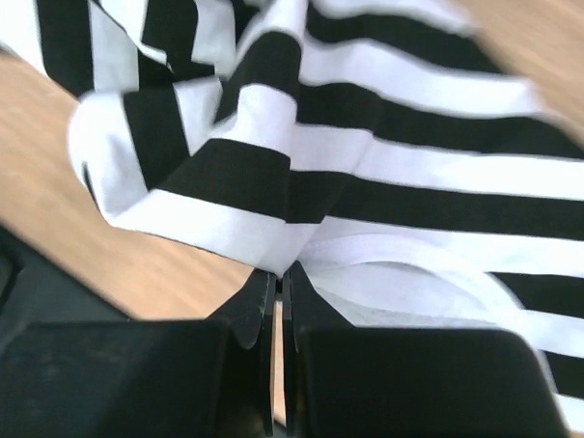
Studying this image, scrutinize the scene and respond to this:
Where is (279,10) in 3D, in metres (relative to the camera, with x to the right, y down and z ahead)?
(-0.006, -0.097, 0.176)

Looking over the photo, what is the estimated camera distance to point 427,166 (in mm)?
191

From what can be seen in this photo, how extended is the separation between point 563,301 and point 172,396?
211 millimetres

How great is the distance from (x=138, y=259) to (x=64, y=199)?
0.210ft

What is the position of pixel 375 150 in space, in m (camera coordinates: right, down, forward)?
(0.042, -0.035, 0.191)

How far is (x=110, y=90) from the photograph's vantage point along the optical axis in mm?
208

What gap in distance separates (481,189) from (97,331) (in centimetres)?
19.3

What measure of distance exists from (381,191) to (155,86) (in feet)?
0.441

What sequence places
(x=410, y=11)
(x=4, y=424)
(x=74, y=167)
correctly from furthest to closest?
(x=74, y=167), (x=410, y=11), (x=4, y=424)

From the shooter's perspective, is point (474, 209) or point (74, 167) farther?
point (74, 167)

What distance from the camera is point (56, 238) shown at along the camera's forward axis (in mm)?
253

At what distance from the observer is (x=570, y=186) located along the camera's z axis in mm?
185

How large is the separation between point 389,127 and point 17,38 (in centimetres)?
21.1

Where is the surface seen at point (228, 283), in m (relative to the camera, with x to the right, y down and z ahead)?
(-0.040, 0.040, 0.237)

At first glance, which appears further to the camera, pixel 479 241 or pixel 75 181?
pixel 75 181

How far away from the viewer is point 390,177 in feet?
0.629

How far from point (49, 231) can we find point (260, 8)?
0.651 feet

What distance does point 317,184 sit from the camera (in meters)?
0.187

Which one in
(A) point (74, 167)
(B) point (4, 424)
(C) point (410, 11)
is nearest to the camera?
(B) point (4, 424)

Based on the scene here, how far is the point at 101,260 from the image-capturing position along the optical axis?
0.251 meters

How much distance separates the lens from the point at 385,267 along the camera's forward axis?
0.199 metres

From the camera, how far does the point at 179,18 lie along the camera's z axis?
191mm

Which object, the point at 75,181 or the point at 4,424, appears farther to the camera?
the point at 75,181
